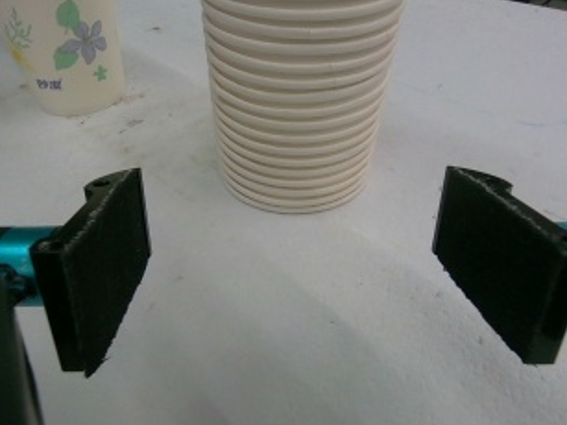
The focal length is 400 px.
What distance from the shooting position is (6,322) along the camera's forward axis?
5.5cm

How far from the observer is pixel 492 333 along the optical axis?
0.436ft

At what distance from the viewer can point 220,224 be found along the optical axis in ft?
0.55

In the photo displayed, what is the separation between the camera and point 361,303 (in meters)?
0.14

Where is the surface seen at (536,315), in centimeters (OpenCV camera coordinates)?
(4.8, 1.9, 7.9)

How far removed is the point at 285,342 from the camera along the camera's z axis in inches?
5.12

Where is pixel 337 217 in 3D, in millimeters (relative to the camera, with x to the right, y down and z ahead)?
(22, 2, 171)

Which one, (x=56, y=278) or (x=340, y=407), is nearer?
(x=56, y=278)

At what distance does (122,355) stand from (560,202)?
186 millimetres

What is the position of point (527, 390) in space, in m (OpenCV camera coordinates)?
(0.071, 0.052, 0.120)

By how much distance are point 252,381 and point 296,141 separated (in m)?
0.08

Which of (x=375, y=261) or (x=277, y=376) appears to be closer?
(x=277, y=376)

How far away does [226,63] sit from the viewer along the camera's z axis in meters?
0.14

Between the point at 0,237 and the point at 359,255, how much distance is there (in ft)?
0.39

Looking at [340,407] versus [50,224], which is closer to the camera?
[340,407]

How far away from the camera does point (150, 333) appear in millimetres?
131

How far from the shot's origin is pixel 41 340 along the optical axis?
0.418 feet

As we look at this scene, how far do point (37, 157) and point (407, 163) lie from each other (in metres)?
0.19

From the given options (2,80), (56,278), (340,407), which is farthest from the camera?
(2,80)

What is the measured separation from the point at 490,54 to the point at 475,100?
0.07 metres

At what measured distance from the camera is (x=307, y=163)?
155 mm

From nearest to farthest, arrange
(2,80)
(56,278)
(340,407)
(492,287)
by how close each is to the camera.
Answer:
(56,278), (492,287), (340,407), (2,80)

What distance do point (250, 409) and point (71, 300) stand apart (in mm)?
70
